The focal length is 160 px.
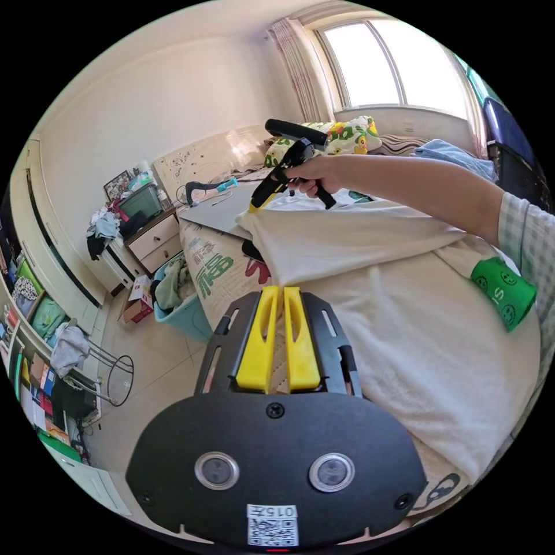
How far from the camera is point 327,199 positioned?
295mm

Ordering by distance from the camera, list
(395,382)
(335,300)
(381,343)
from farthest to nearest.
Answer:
(335,300) → (381,343) → (395,382)

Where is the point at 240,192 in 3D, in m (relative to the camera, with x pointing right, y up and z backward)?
(-0.265, 0.613, -0.988)

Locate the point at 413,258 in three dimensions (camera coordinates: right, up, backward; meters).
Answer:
(0.214, 0.037, -0.204)

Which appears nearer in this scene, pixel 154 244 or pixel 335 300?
pixel 335 300

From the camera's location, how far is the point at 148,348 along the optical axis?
1.02 m

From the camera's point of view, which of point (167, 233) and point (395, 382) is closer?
point (395, 382)

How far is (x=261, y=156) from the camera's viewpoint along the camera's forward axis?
7.190ft

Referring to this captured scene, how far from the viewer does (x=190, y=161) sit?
1726 mm

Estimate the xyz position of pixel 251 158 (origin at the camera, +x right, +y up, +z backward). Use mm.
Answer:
(-438, 1981, -2135)

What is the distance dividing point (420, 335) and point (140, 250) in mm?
2173

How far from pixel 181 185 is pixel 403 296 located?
2.62 meters

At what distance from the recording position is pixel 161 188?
65.53 inches

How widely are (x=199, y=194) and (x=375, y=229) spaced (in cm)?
179.1

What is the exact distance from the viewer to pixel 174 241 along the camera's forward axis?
161.7 cm

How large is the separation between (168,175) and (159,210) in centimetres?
57.8

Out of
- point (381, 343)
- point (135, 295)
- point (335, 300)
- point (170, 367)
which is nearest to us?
point (381, 343)

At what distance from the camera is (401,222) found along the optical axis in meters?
0.25

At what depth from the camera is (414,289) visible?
6.76 inches

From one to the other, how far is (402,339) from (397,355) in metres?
0.02

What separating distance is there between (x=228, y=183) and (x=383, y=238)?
1594mm

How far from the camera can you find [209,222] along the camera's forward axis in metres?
0.65

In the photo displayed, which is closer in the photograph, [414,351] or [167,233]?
[414,351]
